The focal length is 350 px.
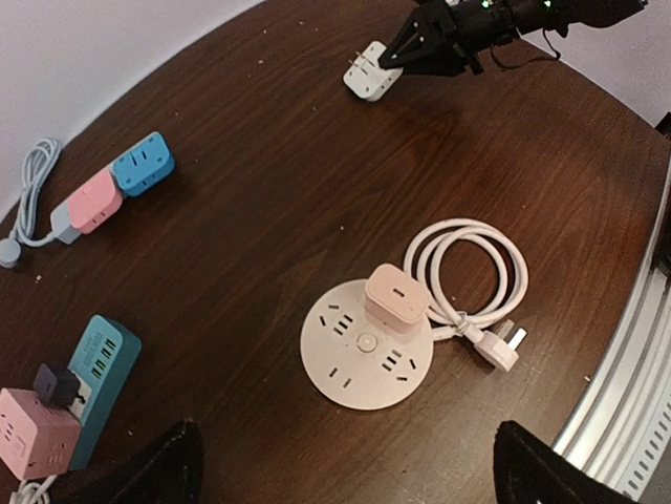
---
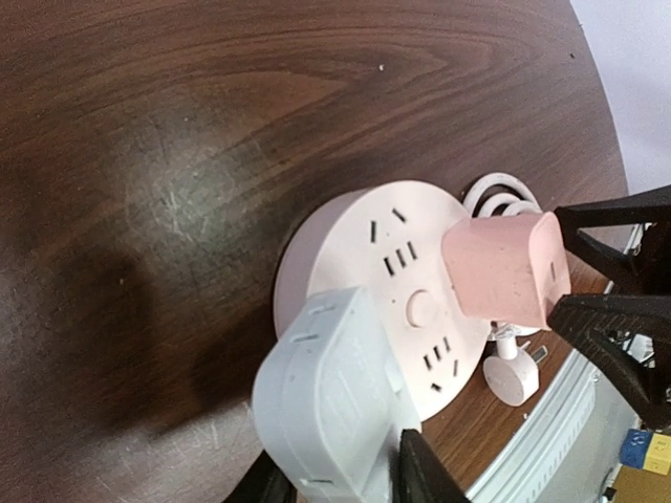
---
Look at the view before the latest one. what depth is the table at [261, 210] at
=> 0.338 m
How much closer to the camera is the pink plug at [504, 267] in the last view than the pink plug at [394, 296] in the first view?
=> 0.110 m
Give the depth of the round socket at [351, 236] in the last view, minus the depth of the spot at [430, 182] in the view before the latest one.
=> -0.223 m
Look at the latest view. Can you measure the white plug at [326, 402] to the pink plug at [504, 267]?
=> 0.081 m
